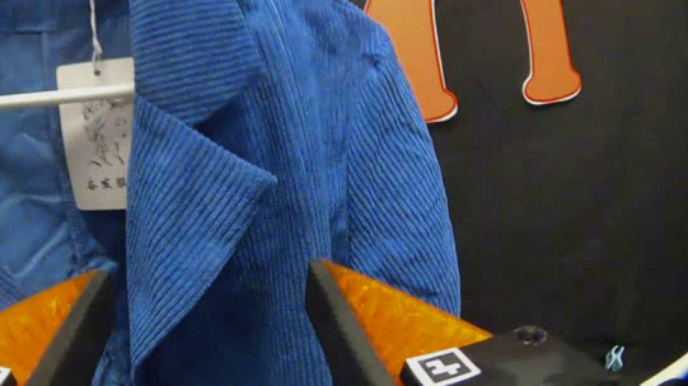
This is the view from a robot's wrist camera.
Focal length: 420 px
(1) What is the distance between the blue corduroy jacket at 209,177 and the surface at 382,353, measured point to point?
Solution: approximately 4.8 inches
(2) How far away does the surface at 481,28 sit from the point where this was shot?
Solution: approximately 28.5 inches
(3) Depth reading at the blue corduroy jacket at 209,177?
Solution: approximately 7.2 inches
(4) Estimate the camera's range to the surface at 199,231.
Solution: approximately 7.3 inches
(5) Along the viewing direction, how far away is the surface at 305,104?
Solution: approximately 8.3 inches
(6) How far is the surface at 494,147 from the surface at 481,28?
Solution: approximately 10.3 inches
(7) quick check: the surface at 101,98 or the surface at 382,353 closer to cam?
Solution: the surface at 382,353
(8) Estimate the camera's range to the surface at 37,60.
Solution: approximately 6.7 inches
